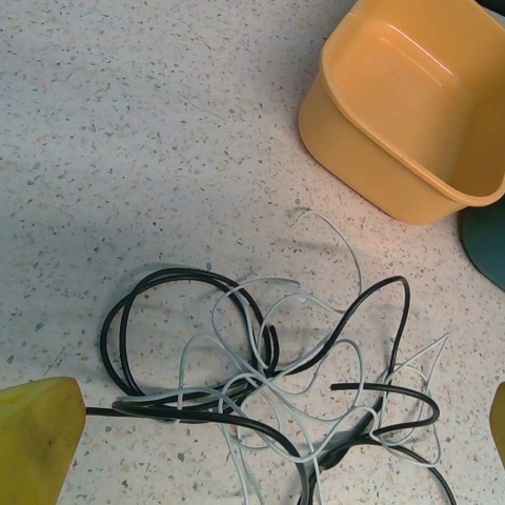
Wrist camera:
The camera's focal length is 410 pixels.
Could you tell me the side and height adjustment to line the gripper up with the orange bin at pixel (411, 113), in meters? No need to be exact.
right: 0.12, up: 0.01
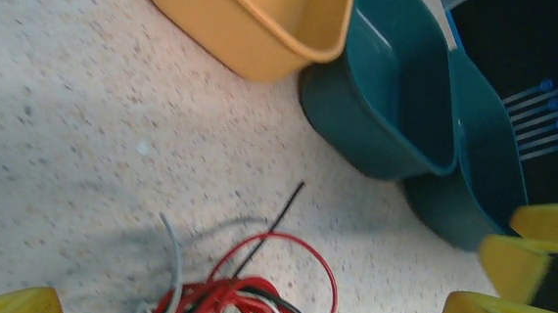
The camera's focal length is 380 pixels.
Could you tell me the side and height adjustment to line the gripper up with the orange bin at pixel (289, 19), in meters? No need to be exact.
right: 0.04, up: 0.04
